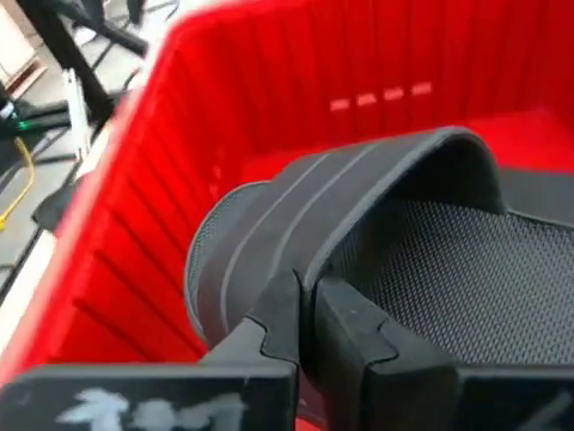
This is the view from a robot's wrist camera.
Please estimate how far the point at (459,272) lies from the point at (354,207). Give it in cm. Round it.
About 8 centimeters apart.
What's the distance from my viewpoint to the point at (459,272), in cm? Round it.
Depth: 16 centimeters.
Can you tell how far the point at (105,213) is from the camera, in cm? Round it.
25 centimeters.
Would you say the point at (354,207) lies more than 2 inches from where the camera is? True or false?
true
